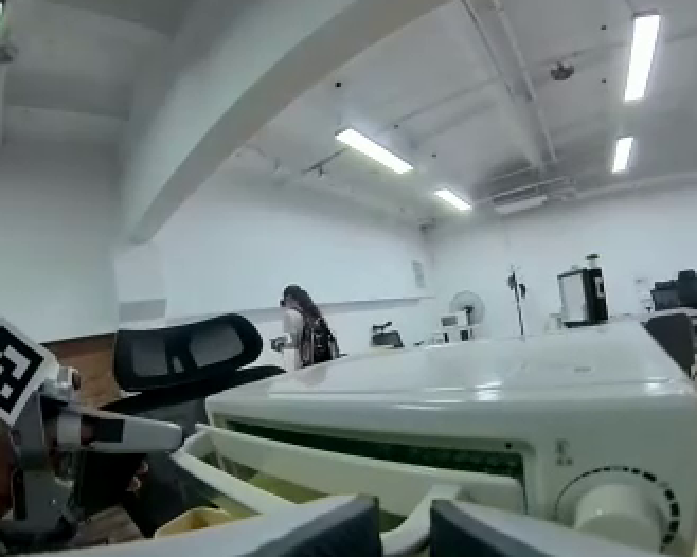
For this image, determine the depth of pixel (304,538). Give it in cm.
6.6 cm
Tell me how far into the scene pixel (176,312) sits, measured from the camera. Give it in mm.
2813 mm
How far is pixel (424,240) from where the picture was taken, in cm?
636.9 cm
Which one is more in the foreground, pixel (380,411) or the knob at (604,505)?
the knob at (604,505)
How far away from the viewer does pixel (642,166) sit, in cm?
379.9 cm
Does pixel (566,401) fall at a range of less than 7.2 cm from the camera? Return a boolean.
false
